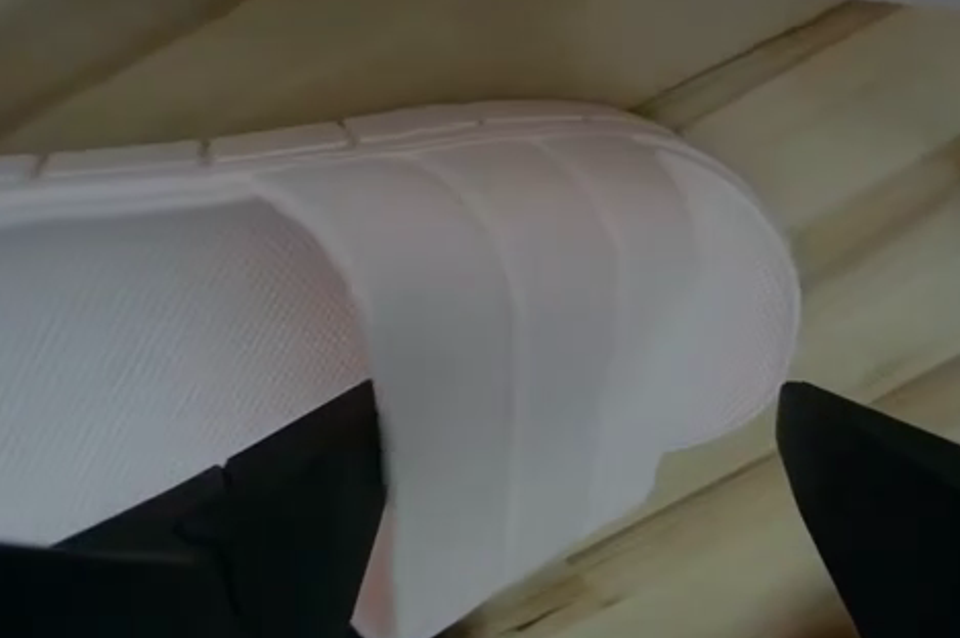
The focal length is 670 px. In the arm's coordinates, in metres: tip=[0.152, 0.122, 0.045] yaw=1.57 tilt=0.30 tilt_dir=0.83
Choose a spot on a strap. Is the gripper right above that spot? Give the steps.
Strap: at (545, 297)
Going straight down, the gripper lands at: (566, 366)
Gap right in the image ≈ -0.004 m
Gap up in the image ≈ 0.015 m
Image right, in the arm's axes = (cos(yaw), sin(yaw)) = (cos(1.57), sin(1.57)) = (0.001, 1.000)
Image up, in the arm's axes = (-sin(yaw), cos(yaw)) = (-1.000, 0.001)
Move = gap right × image right + gap up × image up = -0.004 × (0.001, 1.000) + 0.015 × (-1.000, 0.001) = (-0.015, -0.004) m
New position = tip + move = (0.152, 0.122) + (-0.015, -0.004) = (0.137, 0.118) m
Length of the move = √((-0.015)² + (-0.004)²) = 0.016 m
Lined up (within 0.02 m)? 0.016 < 0.02, so yes
